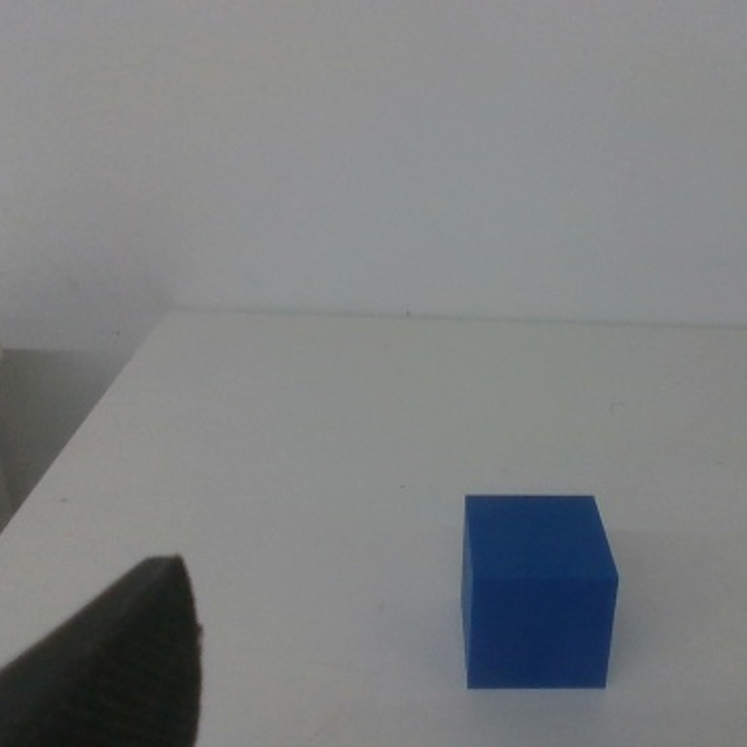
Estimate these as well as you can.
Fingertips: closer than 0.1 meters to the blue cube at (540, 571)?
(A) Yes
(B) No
B
